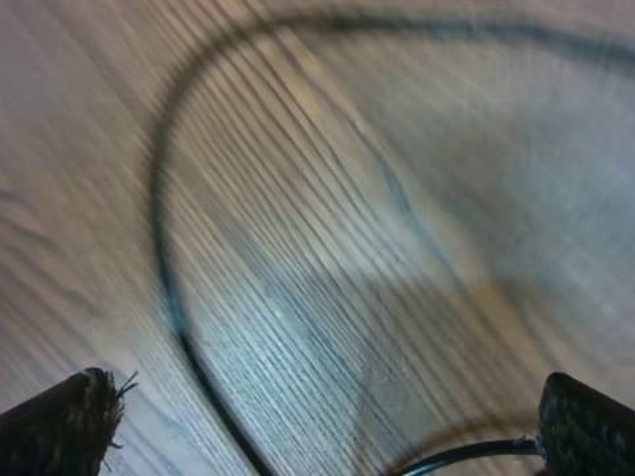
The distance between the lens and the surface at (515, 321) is 16.2 cm.
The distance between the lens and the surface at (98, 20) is 21.6 cm.
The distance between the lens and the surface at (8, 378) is 25.2 cm.
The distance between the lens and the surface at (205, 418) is 21.0 cm.
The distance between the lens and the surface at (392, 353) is 17.8 cm.
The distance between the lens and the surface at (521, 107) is 15.6 cm.
